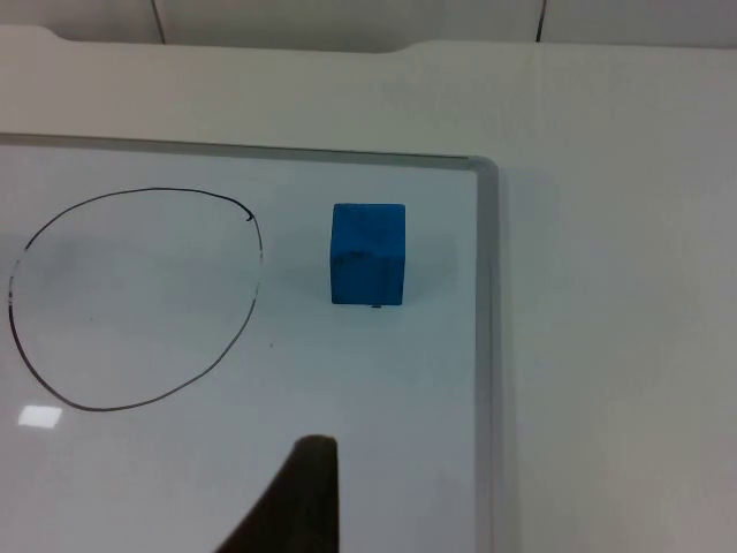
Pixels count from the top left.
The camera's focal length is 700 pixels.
Between the blue cube at pixel [369, 255] and the point at [675, 219], the one lying at greater depth is the point at [675, 219].
Measured point to point, the blue cube at pixel [369, 255] and the point at [675, 219] are 257 millimeters apart.
The estimated depth of the point at [715, 279] from the camera is 507 millimeters.
The straight-line distance between the point at [274, 300] and the point at [715, 279] is 316 millimeters.
